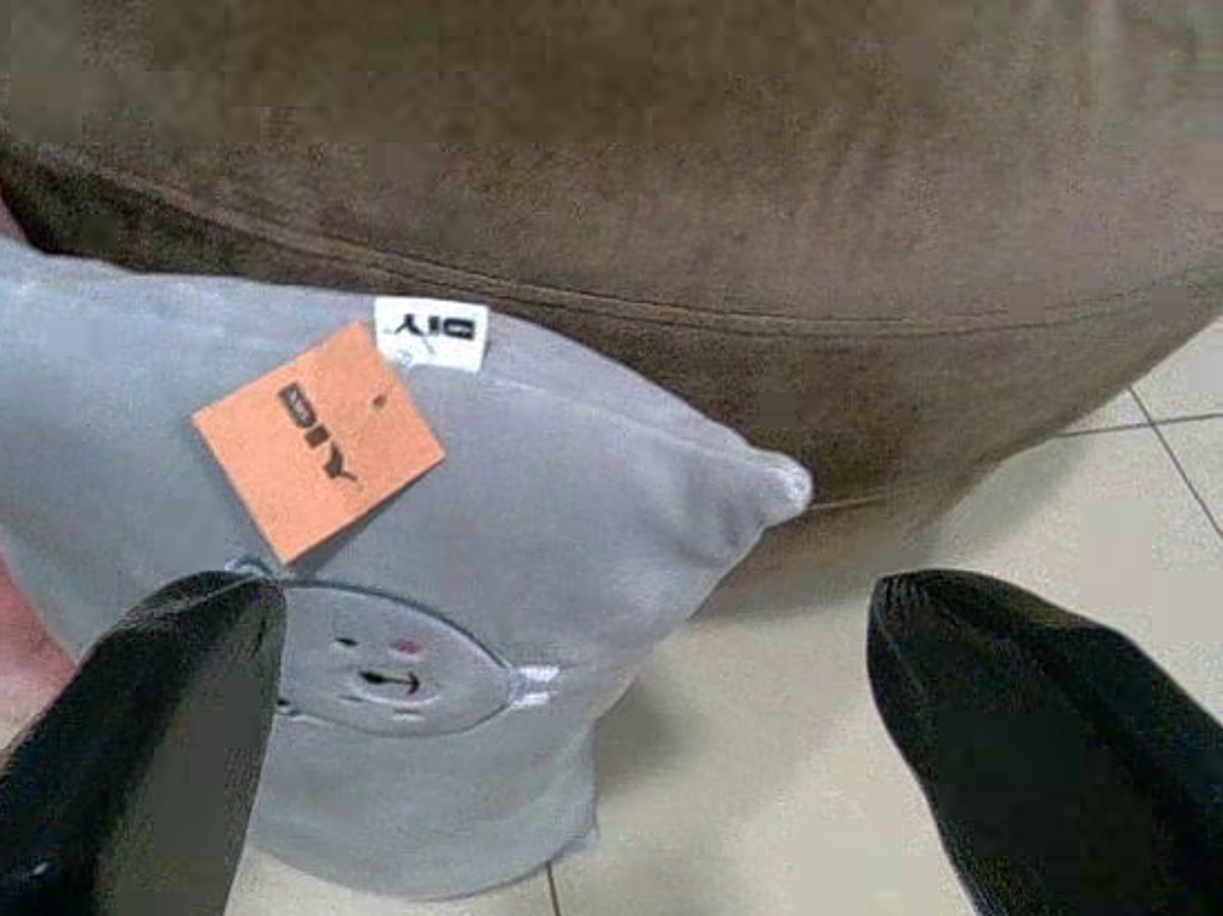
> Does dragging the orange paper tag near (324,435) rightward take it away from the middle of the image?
no
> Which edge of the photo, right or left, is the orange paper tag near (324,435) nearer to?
left
